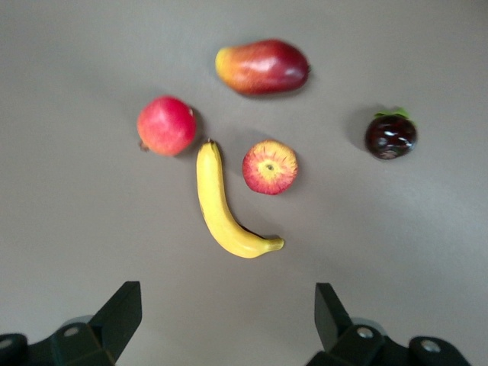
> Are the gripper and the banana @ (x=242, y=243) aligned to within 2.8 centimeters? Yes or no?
no
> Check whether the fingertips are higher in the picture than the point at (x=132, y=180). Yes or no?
no
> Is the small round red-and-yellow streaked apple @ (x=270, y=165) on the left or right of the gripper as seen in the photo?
right
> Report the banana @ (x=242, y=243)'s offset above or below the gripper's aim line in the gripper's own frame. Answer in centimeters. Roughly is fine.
down by 5 centimeters
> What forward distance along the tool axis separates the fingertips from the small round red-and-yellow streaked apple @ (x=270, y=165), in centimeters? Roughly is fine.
22 centimeters
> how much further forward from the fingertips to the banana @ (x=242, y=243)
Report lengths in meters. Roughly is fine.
0.27 meters
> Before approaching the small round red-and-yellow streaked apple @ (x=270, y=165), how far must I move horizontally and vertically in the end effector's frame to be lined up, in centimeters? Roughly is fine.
right by 4 centimeters, up by 7 centimeters
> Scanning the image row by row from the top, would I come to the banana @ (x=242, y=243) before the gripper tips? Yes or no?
yes
